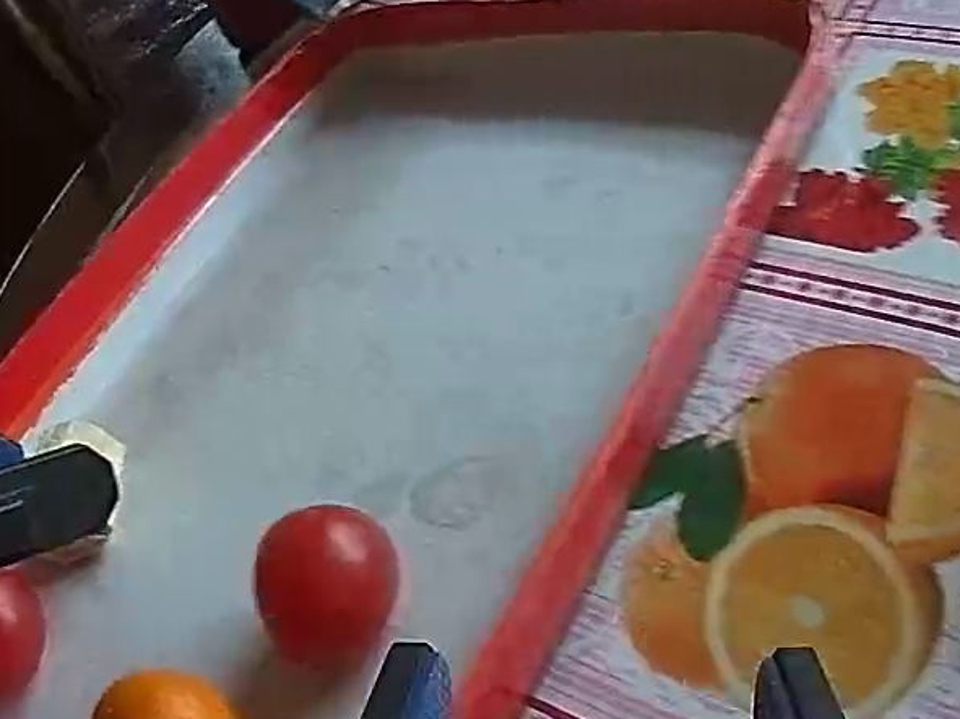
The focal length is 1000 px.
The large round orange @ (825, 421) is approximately thirty-six millimetres in width.
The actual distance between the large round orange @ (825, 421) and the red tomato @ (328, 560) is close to one hundred eight millimetres.
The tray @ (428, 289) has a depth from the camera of two hundred seventy-nine millimetres.
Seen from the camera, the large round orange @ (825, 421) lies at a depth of two hundred thirteen millimetres.
